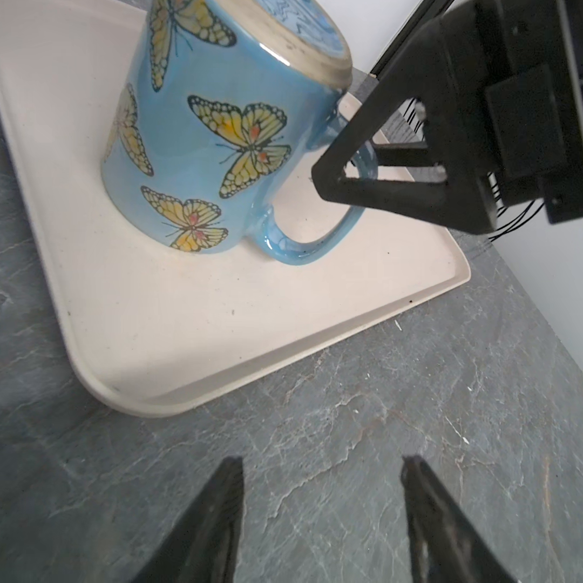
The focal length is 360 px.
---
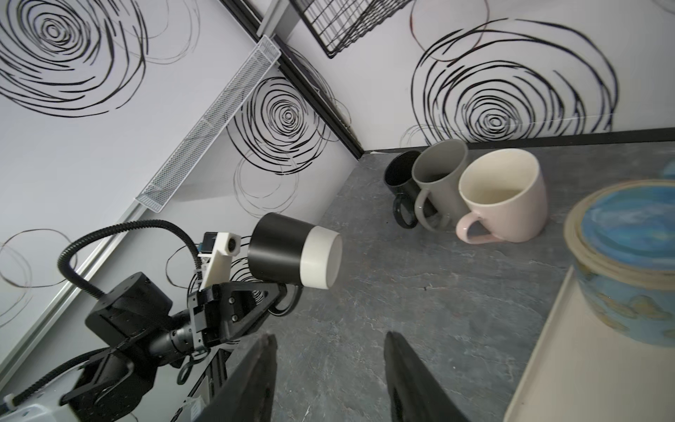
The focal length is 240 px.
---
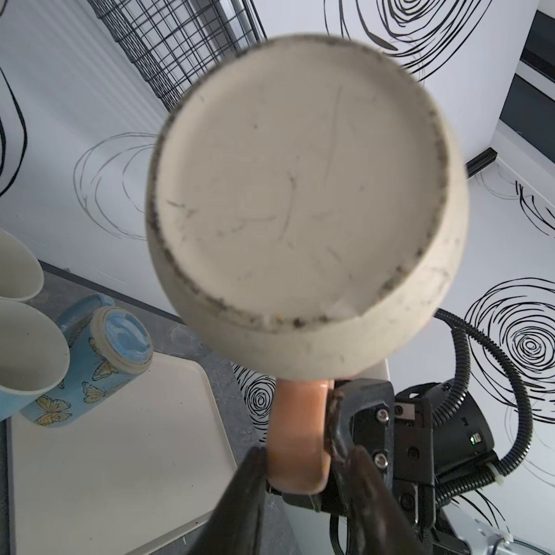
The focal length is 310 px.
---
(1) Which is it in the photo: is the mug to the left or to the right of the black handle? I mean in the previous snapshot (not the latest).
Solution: right
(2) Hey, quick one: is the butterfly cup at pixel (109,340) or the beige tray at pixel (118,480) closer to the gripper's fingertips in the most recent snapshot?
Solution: butterfly cup
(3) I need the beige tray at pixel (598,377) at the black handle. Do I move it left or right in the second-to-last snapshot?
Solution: left
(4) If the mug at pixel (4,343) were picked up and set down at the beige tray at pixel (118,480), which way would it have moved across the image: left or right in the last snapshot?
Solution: right
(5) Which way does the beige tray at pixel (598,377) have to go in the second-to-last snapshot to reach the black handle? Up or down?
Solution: up
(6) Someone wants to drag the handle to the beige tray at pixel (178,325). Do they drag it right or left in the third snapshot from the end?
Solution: left
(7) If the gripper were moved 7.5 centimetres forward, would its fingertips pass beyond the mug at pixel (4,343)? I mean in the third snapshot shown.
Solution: Nope
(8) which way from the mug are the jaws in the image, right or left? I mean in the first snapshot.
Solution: right
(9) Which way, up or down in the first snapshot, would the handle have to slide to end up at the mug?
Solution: up
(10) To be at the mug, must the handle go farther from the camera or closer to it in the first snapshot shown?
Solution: closer
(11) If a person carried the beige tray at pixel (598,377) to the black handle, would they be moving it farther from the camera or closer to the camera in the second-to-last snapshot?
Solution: farther
